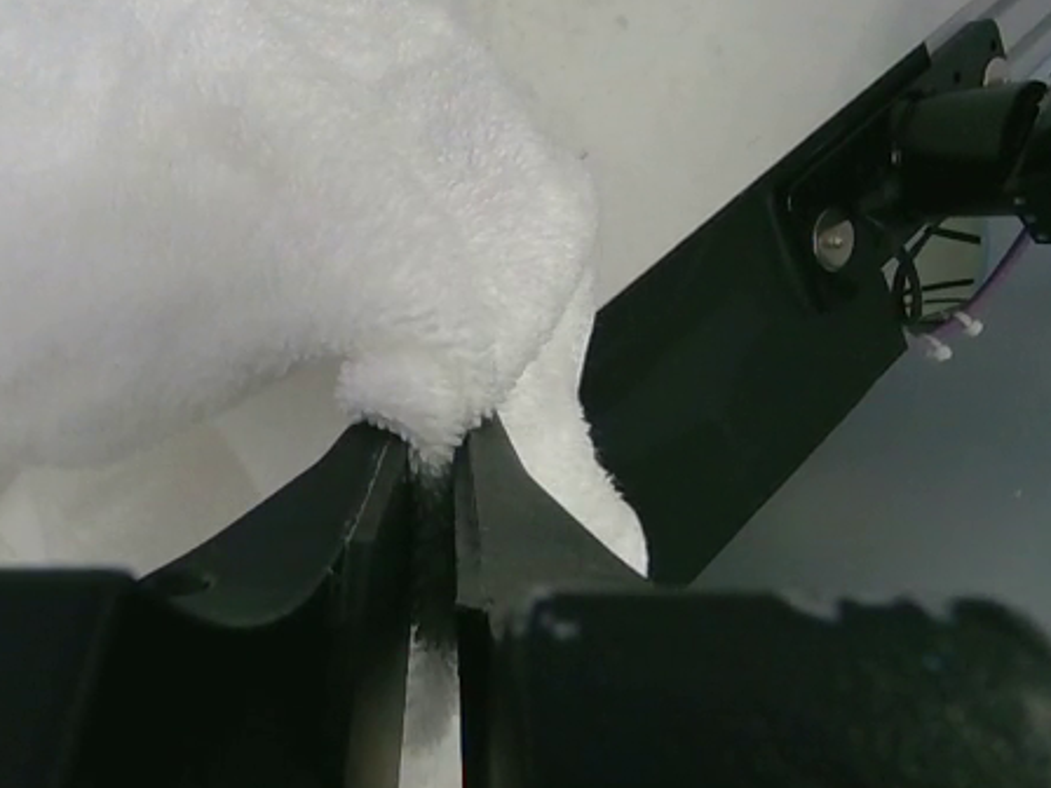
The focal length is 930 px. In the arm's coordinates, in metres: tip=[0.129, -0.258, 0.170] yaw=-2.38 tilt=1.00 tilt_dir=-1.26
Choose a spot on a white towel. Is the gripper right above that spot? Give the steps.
White towel: pixel (120, 125)
Going straight down, the gripper lands at: (171, 348)
Offset right in the picture ≈ -0.030 m
Offset up in the picture ≈ 0.056 m
Picture right, in the arm's axes = (cos(yaw), sin(yaw)) = (cos(-2.38), sin(-2.38)) = (-0.724, -0.690)
Picture up, in the arm's axes = (-sin(yaw), cos(yaw)) = (0.690, -0.724)
Move = offset right × picture right + offset up × picture up = -0.030 × (-0.724, -0.690) + 0.056 × (0.690, -0.724) = (0.060, -0.020) m
Target = tip + move = (0.129, -0.258) + (0.060, -0.020) = (0.189, -0.278) m
Length of the move = √(0.060² + (-0.020)²) = 0.063 m
Lined up (within 0.02 m)? 0.063 ≥ 0.02, so no
